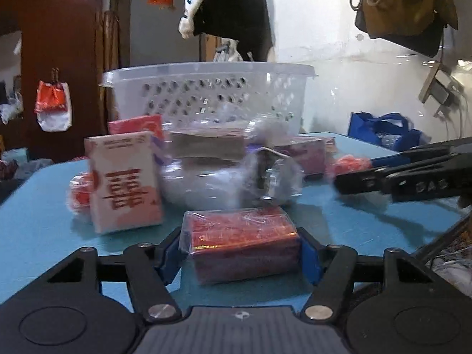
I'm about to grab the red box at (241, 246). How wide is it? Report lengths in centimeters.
3.7 cm

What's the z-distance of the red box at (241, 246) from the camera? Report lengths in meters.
0.121 m

